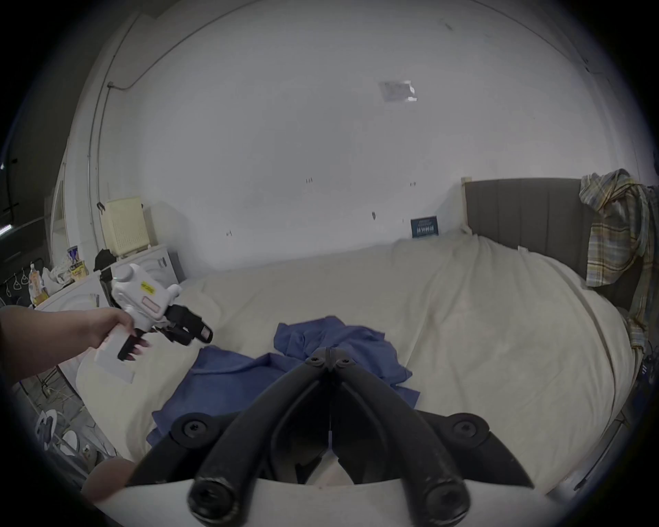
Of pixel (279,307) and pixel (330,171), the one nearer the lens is pixel (279,307).
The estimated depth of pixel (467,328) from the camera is 325 millimeters.
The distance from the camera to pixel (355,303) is 540 millimeters.
